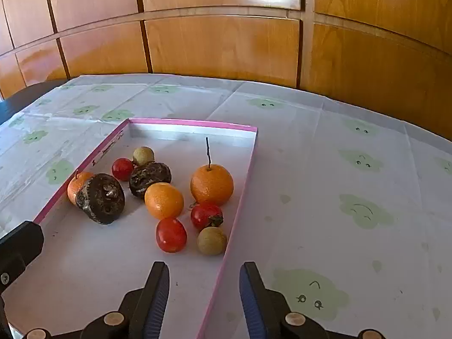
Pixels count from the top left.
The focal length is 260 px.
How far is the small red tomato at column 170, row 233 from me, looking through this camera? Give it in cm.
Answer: 21.2
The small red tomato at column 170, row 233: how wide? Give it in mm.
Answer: 26
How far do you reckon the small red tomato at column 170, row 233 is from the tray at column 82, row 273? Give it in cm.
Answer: 9.0
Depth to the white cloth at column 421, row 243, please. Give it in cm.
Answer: 20.8
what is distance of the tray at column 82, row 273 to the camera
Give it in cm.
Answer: 21.1
